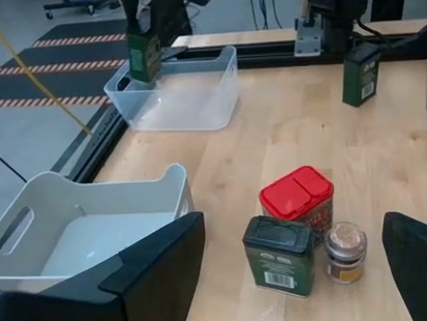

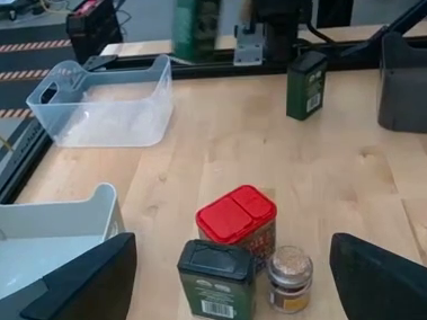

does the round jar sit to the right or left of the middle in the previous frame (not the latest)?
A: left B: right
B
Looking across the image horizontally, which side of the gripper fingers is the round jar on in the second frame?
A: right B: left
A
